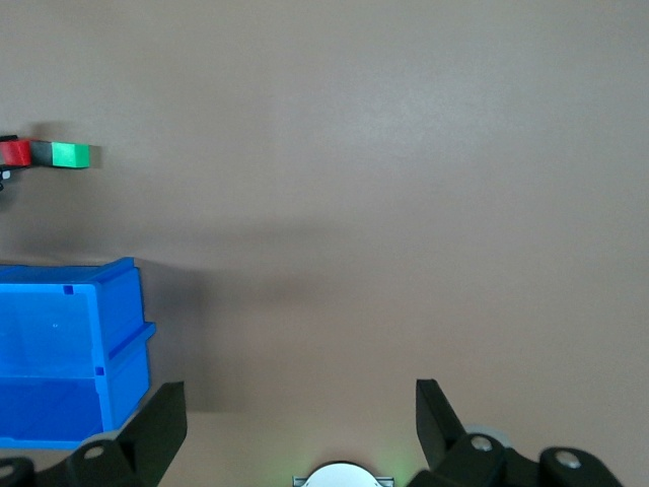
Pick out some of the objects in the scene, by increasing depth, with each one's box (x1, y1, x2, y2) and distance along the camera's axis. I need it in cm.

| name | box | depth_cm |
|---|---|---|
| red block | [0, 140, 31, 166] | 57.0 |
| green block | [52, 142, 90, 168] | 57.5 |
| blue plastic bin | [0, 258, 155, 448] | 69.5 |

